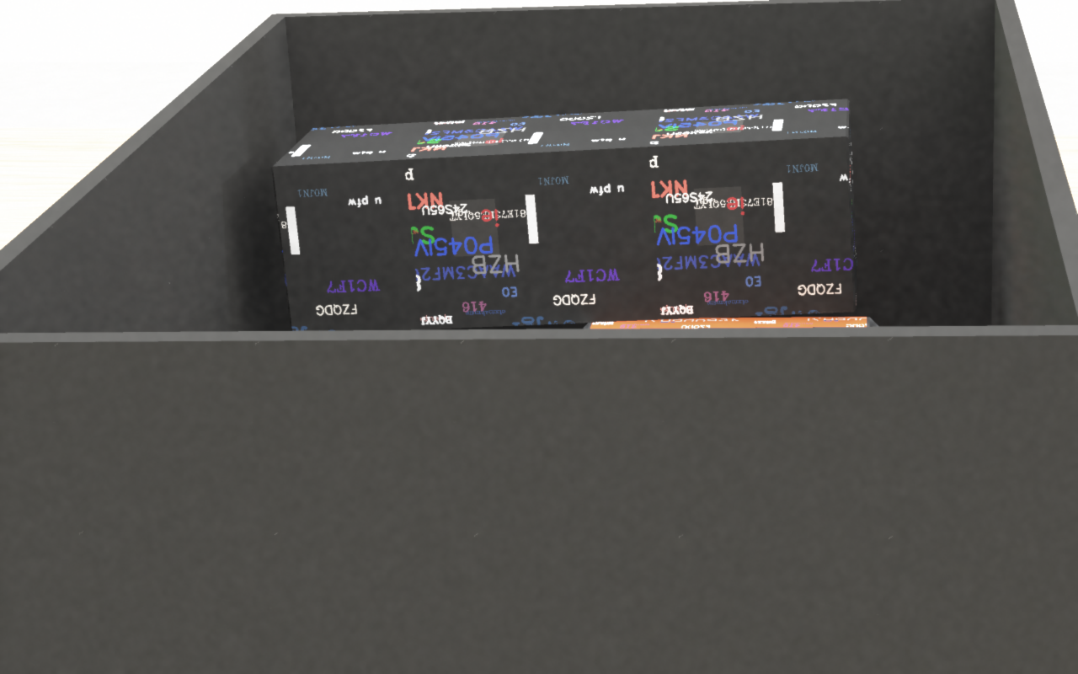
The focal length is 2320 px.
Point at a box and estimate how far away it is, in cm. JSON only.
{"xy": [570, 218], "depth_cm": 84.1}
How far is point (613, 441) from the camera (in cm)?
56.6
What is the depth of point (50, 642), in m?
0.607
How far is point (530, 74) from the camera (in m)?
0.943
